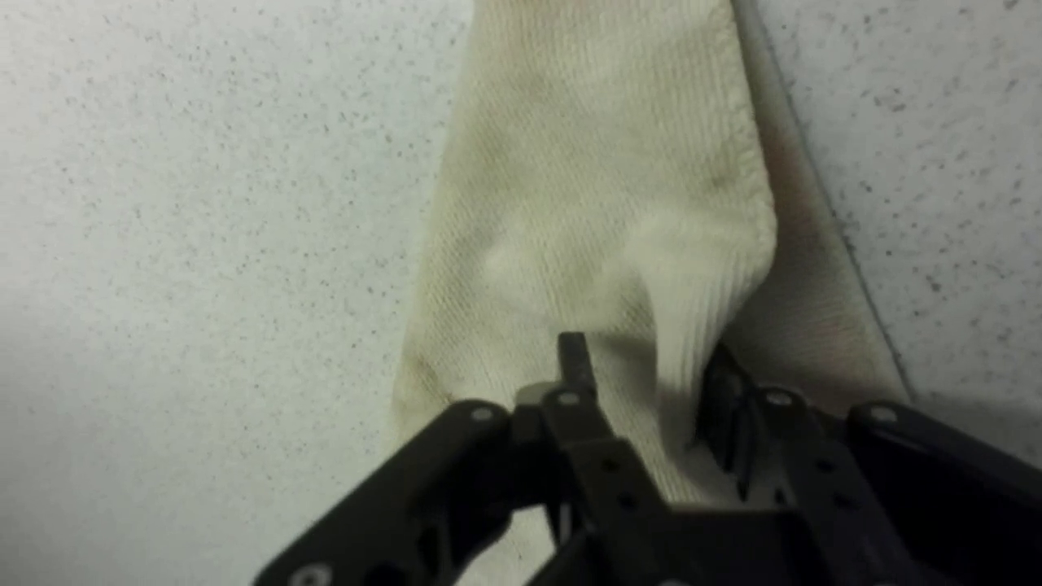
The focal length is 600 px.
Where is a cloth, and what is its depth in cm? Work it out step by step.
Position in the image: (602, 237)
Endpoints: (435, 196), (858, 285)
Size in pixels = √((858 − 435)² + (285 − 196)²) = 432 px
Actual size ≈ 12.7 cm
Depth = focal length × actual size ÷ size in pixels = 600 × 12.7 ÷ 432 = 17.6 cm
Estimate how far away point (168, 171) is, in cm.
26.0
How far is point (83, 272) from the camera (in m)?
0.316
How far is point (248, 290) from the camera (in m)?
0.266
